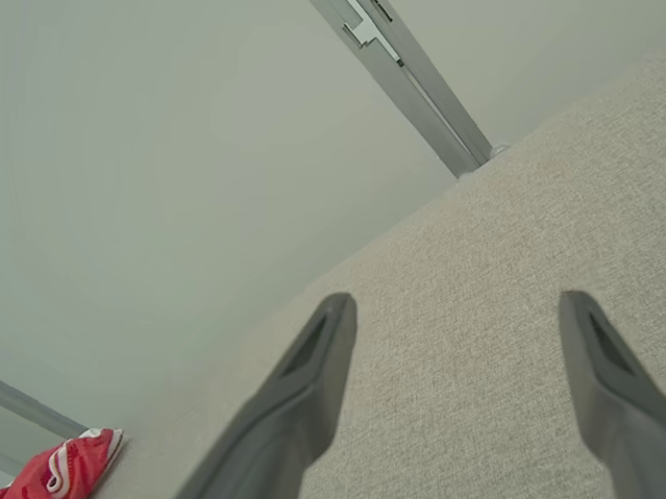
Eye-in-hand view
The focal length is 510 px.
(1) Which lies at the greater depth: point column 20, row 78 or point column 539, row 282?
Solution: point column 20, row 78
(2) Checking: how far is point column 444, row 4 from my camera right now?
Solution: approximately 59.4 cm
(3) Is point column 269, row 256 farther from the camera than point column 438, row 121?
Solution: yes
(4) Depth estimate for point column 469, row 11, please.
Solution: approximately 59.3 cm
